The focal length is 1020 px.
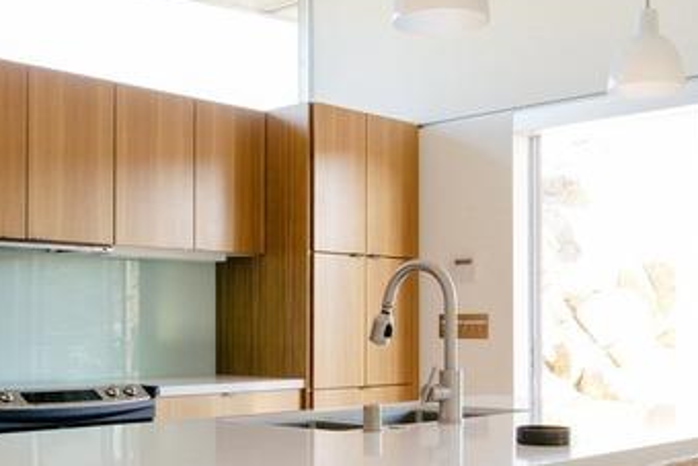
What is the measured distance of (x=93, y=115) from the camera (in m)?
4.31

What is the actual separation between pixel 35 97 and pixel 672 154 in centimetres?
275

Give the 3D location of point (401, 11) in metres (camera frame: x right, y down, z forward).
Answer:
(0.14, -0.60, 2.85)

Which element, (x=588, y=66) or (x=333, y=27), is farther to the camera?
(x=333, y=27)

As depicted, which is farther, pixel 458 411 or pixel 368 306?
pixel 368 306

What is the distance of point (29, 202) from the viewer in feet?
13.4

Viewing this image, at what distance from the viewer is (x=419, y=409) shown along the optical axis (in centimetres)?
277

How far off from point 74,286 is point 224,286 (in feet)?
2.68

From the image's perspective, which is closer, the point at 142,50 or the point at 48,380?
the point at 48,380

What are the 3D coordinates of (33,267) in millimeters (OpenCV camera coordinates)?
(-1397, 160, 4532)

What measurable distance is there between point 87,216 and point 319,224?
1079 millimetres

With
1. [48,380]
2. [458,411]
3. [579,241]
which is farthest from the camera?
[579,241]

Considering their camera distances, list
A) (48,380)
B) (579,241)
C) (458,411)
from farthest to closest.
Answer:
1. (579,241)
2. (48,380)
3. (458,411)

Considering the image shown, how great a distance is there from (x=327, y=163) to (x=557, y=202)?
1182 mm

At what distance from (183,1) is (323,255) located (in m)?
1.64

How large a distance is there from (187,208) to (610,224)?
2036mm

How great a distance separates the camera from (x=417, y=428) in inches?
94.0

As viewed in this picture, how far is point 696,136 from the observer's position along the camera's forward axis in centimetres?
447

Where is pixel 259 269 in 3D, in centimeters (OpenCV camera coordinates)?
(-44, 19, 500)

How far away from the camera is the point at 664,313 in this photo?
470 cm

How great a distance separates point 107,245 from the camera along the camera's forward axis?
4.34 meters

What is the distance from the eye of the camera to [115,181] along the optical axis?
4368 mm

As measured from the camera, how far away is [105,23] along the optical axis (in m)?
5.10
